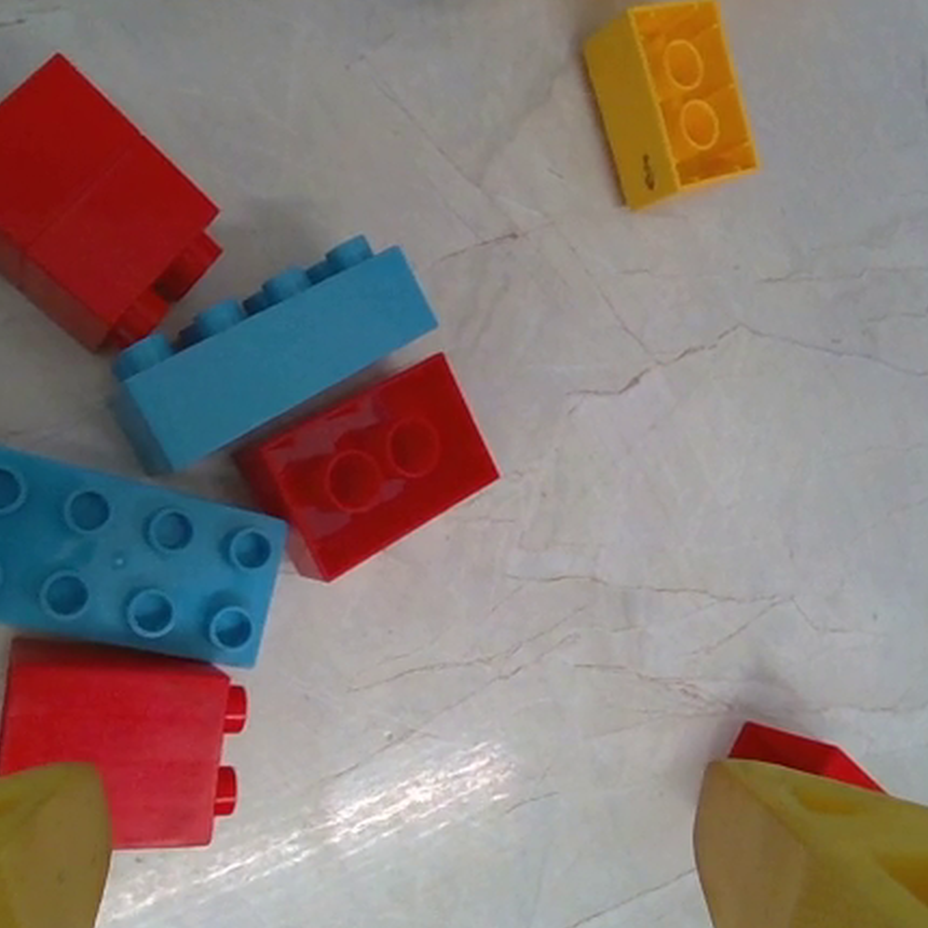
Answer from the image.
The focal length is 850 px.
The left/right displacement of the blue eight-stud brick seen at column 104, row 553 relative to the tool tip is 2 in left.
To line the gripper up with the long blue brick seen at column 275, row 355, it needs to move 1 in left.
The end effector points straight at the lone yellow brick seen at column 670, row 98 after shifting 3 in right and 3 in up.
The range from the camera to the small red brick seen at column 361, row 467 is 7 in.
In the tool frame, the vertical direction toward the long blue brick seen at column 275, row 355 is up.
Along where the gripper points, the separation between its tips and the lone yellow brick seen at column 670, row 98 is 7 in.
